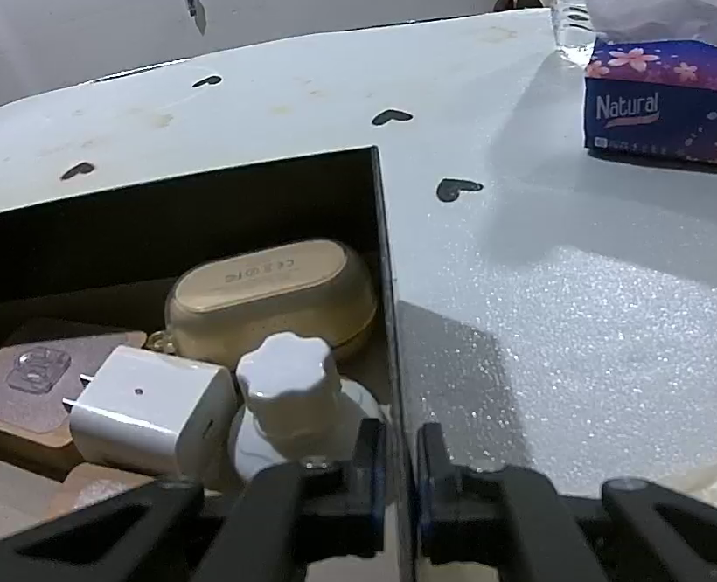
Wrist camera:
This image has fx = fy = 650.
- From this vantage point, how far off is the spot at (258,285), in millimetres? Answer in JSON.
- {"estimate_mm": 216}
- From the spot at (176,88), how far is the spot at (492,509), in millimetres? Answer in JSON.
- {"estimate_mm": 548}
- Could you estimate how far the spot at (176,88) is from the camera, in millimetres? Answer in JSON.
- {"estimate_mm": 557}
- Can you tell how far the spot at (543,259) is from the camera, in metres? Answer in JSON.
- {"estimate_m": 0.271}
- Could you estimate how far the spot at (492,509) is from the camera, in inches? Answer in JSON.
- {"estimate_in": 3.5}
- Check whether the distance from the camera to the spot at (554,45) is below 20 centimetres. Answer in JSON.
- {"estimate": false}
